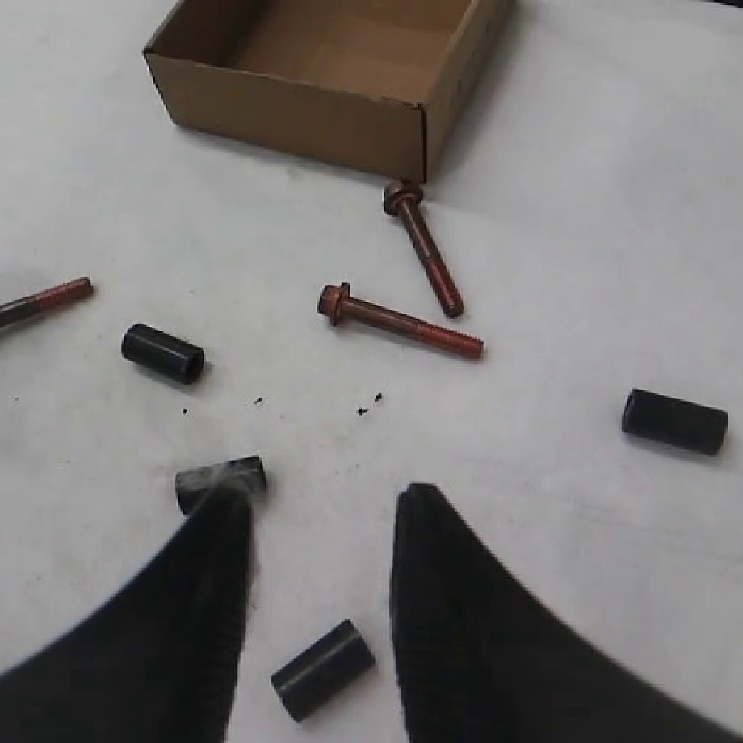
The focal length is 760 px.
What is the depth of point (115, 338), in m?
0.358
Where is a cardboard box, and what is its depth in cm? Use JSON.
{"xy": [364, 76], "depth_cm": 41.2}
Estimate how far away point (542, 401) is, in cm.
31.3
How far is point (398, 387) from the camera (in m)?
0.325
